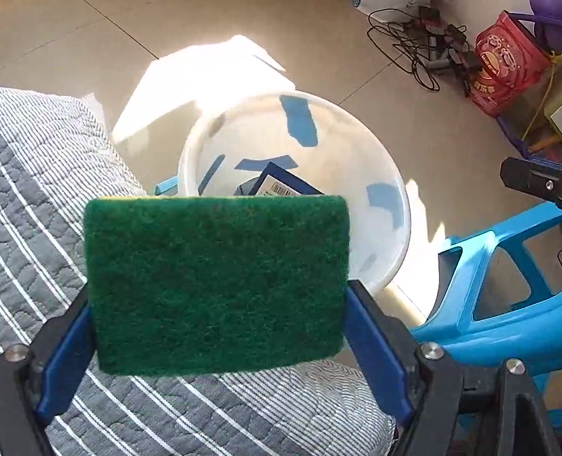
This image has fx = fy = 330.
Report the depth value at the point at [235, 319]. approximately 10.0 centimeters
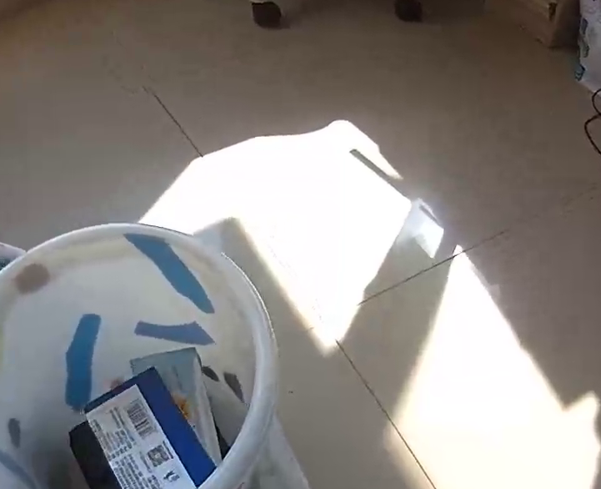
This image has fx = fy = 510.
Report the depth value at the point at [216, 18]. approximately 115.0 centimeters
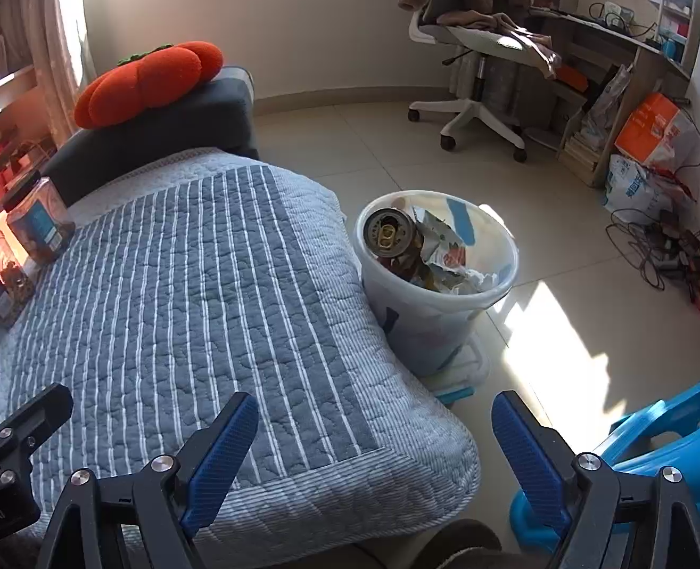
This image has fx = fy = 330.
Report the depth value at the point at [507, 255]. approximately 36.6 centimeters
